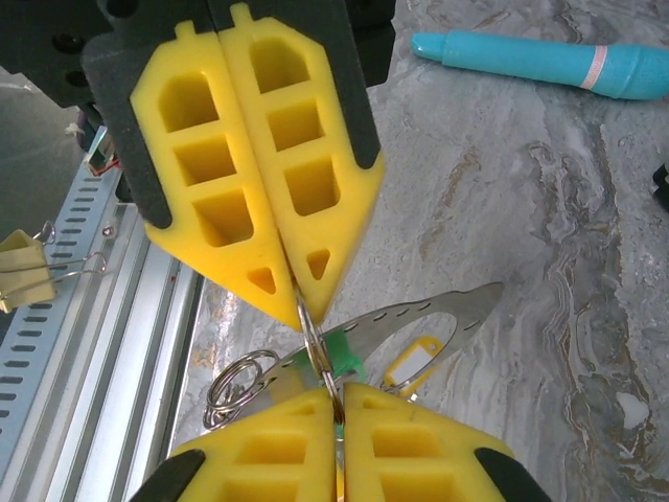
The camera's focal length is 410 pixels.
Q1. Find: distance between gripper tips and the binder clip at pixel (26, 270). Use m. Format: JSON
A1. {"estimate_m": 0.28}

